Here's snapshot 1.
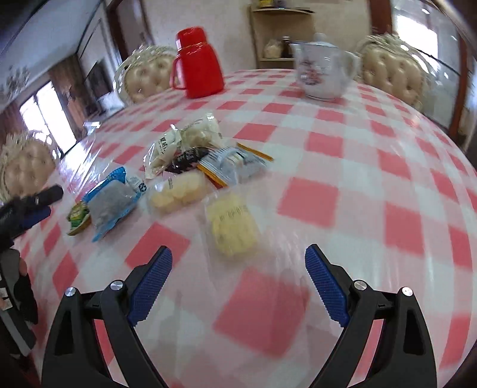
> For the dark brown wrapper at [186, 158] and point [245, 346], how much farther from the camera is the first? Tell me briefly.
The dark brown wrapper at [186, 158] is farther by 0.121 m.
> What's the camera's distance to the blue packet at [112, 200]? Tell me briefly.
Roughly 0.173 m from the viewpoint.
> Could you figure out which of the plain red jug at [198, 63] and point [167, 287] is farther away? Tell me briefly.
The plain red jug at [198, 63] sits farther back.
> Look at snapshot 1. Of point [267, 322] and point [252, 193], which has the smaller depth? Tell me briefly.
Point [267, 322] is closer to the camera.
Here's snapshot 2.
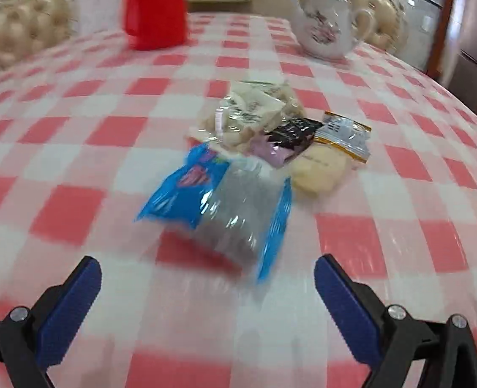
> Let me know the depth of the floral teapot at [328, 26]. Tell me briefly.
Approximately 0.407 m.
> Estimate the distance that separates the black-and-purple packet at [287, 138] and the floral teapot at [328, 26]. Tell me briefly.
It comes to 0.349 m.
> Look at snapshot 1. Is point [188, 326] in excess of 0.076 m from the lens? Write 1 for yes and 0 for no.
1
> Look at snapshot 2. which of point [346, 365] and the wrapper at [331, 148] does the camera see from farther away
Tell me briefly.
The wrapper at [331, 148].
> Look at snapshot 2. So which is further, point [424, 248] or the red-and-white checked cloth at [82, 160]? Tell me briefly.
That's the red-and-white checked cloth at [82, 160].
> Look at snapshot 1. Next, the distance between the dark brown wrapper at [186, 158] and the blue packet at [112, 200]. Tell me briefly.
Around 0.104 m, point to point.
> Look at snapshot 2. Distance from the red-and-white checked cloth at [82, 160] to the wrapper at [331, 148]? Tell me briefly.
It comes to 0.238 m.
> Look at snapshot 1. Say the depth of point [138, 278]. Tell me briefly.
Approximately 0.074 m.
